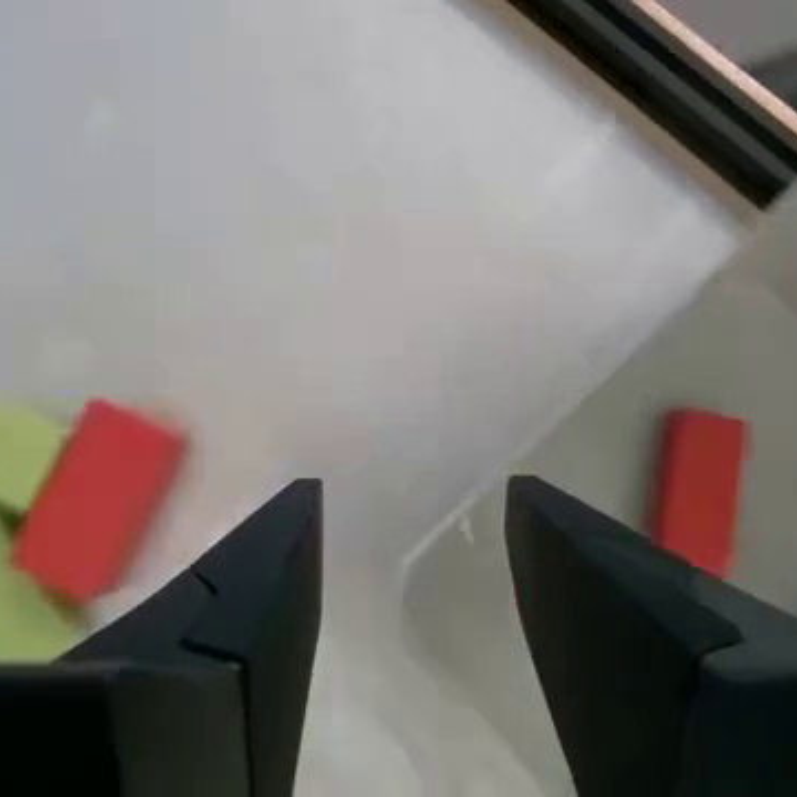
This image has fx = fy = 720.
After turning the picture upside down, would the red block at (118,461) end up nearer the bottom edge than the yellow-green block at (21,627)?
A. no
B. yes
B
Suppose a hand presses on the camera-view right side of the red block at (118,461) and shoves it sideways; will the red block at (118,461) go toward the gripper or away from the gripper?
A. away from the gripper
B. toward the gripper
A
Without any mirroring error, which side of the gripper does the yellow-green block at (21,627) show up on in the camera image, right or left?
A. right
B. left
B
